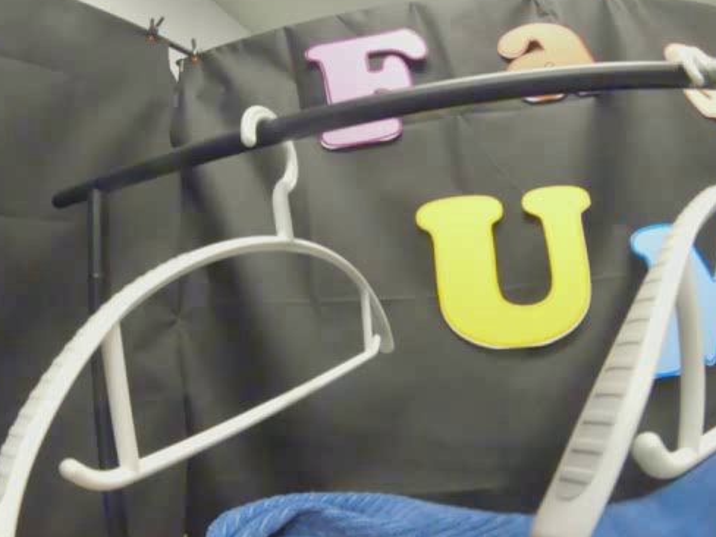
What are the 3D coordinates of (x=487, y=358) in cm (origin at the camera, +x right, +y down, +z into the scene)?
(23.2, 16.8, 77.9)

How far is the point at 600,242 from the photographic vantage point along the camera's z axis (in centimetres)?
78.6

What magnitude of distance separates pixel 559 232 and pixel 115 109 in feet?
3.247

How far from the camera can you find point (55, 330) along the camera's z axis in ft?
2.212

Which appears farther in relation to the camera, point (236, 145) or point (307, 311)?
point (307, 311)

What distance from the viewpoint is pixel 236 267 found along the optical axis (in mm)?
929

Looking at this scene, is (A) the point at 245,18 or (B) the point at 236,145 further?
(A) the point at 245,18

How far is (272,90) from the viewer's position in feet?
3.578

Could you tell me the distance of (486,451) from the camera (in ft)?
2.375

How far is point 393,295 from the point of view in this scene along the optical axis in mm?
859

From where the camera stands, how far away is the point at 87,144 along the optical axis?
2.733ft

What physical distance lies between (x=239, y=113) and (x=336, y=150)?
0.301 metres

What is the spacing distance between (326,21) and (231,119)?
0.426m

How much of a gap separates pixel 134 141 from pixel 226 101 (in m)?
0.280

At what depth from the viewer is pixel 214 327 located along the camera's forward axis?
0.900 metres

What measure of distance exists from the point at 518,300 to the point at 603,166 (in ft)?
1.158

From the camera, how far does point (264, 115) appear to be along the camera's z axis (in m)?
0.280

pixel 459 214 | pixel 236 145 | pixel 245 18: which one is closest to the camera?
pixel 236 145

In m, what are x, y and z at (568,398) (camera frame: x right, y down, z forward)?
(0.378, 0.234, 0.722)

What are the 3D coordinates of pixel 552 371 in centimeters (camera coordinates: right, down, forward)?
(34.7, 18.7, 74.4)

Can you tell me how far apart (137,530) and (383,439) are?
0.489 meters

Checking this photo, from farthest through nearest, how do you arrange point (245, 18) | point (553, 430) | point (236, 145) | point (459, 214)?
point (245, 18), point (459, 214), point (553, 430), point (236, 145)

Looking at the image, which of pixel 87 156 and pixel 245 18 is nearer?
pixel 87 156
